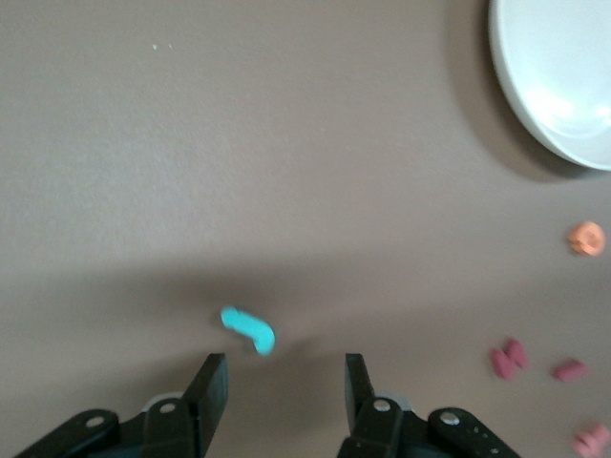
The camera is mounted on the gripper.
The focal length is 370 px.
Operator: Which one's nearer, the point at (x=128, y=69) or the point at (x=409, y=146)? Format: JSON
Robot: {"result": "point at (x=128, y=69)"}
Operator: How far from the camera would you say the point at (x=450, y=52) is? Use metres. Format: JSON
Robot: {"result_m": 0.256}
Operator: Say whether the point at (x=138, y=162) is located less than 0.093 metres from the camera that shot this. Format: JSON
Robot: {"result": false}
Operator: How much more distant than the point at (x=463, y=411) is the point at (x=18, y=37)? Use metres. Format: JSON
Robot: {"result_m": 0.070}
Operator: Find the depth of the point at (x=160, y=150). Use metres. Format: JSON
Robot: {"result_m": 0.197}
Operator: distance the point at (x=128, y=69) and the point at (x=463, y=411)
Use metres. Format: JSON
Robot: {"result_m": 0.214}
